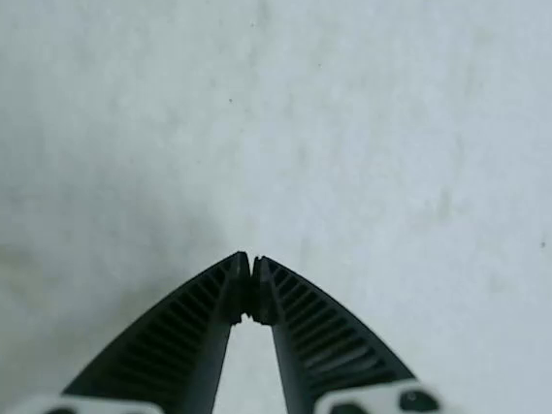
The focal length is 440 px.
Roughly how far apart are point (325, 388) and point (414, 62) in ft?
0.497

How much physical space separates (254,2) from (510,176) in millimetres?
144

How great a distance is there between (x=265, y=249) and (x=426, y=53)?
0.111m

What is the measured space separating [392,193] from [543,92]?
0.102 meters

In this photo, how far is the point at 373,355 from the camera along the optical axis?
93 mm

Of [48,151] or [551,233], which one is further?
[551,233]

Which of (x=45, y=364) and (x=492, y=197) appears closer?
(x=45, y=364)

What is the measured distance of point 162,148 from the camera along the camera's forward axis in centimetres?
15.1

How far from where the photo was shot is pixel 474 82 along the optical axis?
0.202 metres

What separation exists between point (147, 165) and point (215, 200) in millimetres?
26

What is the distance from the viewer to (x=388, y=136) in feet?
0.606

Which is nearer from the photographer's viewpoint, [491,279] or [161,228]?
[161,228]

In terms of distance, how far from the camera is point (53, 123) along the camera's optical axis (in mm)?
140

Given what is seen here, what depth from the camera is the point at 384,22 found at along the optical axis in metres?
0.184

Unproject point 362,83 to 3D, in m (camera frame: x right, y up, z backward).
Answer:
(0.035, 0.050, -0.180)

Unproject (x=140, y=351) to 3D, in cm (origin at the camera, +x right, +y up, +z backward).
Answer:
(-2.9, -3.1, -9.4)

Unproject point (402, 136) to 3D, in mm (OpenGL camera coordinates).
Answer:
(54, 30, -187)

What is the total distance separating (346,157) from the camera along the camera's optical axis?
0.177 m

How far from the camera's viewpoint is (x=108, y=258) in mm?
145

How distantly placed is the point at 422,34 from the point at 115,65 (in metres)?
0.127

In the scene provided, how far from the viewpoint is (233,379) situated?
0.164m
